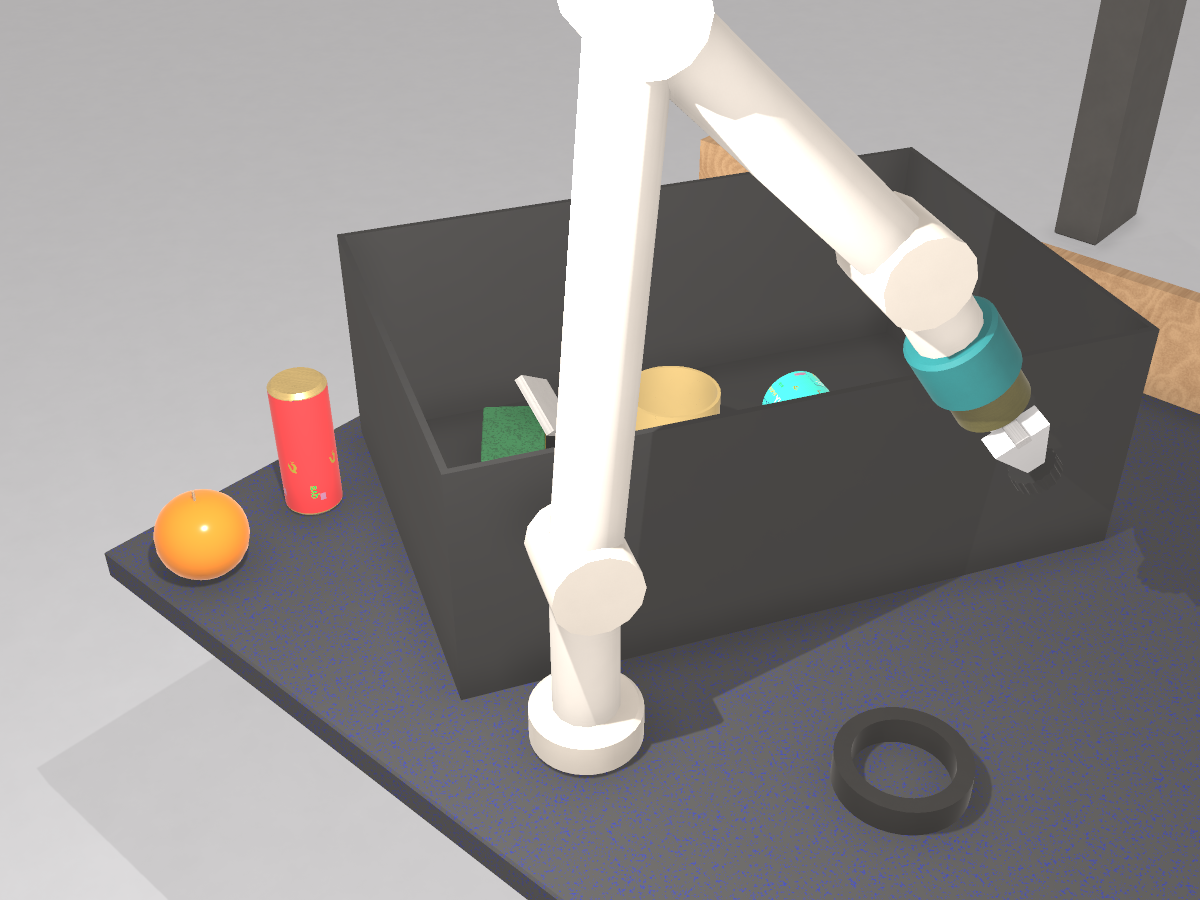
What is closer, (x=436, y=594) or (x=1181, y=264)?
(x=436, y=594)

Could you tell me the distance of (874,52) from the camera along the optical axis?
14.638 feet

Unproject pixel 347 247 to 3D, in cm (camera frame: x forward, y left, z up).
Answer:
(125.3, 22.9, 18.3)

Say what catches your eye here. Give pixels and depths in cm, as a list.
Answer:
- tile (540, 401): 133.1 cm

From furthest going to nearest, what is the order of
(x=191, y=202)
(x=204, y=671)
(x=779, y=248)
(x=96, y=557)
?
(x=191, y=202) → (x=96, y=557) → (x=204, y=671) → (x=779, y=248)

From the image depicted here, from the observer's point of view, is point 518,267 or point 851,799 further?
point 518,267

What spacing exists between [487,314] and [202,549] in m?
0.37

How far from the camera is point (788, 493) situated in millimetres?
1087

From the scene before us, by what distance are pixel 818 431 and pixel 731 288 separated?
419 mm

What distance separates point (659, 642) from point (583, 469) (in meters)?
0.29

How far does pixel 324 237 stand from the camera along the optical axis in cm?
338.7

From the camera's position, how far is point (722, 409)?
1426mm

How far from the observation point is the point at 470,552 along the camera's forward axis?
101.2cm

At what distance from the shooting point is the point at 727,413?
1.03 meters

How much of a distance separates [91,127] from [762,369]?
3.09 meters

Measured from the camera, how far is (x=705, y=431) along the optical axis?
1024 mm

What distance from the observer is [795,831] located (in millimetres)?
984

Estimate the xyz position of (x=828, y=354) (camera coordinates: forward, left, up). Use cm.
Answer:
(151.4, -25.0, 10.5)
